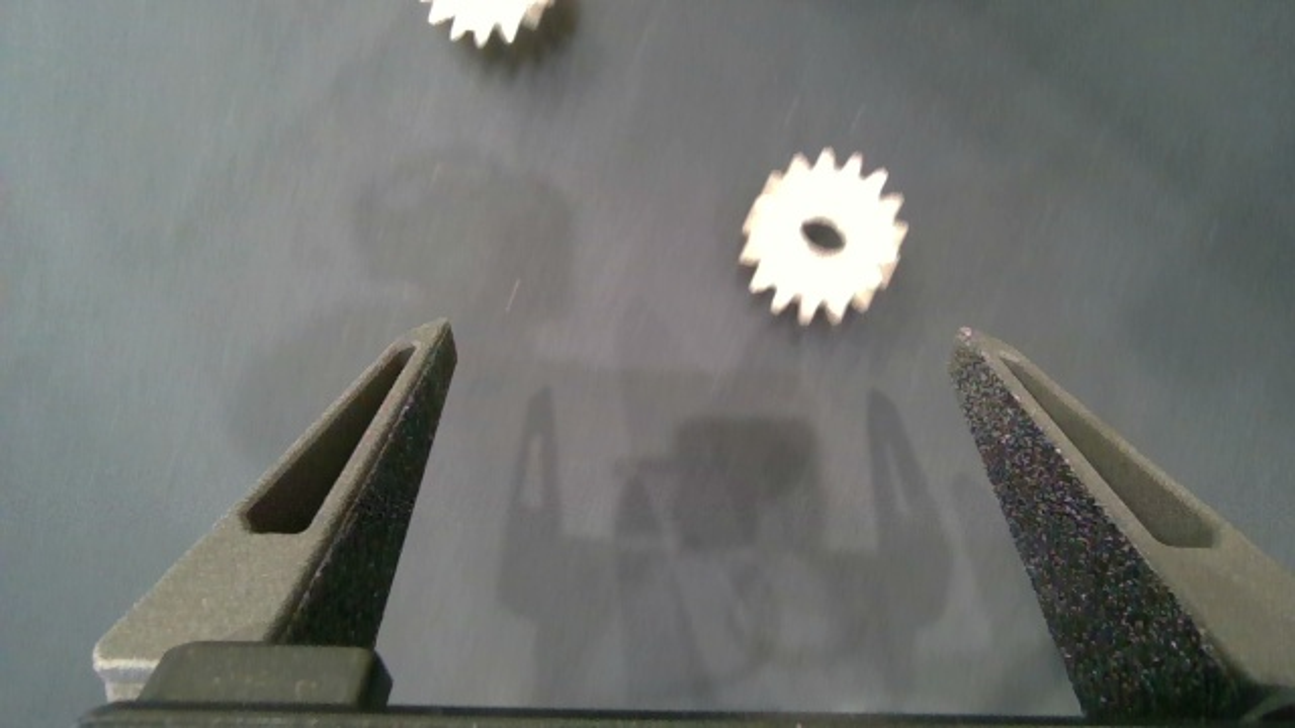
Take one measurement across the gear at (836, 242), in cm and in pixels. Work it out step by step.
True size ≈ 4.2 cm
Endpoints: (752, 205), (895, 268)
Size in pixels = √((895 - 752)² + (268 - 205)²) = 156 px
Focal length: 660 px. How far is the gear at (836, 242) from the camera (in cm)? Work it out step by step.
Distance = focal length × true size / size in pixels = 660 × 4.2 / 156 = 17.8 cm
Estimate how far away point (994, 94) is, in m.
0.21
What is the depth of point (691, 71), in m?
0.21
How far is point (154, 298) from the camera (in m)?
0.21
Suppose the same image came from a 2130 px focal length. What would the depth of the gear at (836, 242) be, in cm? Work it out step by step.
Distance = focal length × true size / size in pixels = 2130 × 4.2 / 156 = 57.3 cm
